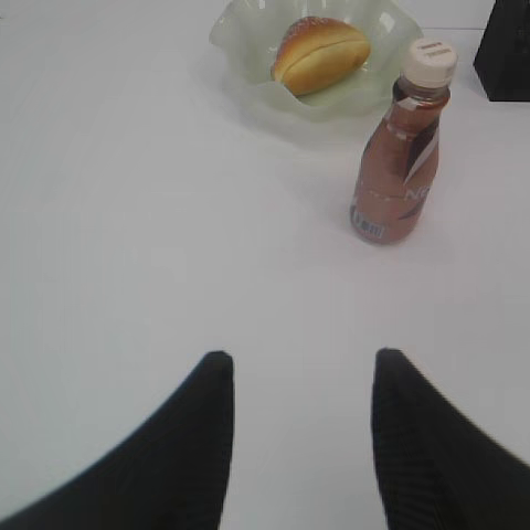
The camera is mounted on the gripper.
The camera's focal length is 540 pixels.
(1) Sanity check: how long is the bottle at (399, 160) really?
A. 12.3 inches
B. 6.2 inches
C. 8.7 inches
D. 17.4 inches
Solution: B.
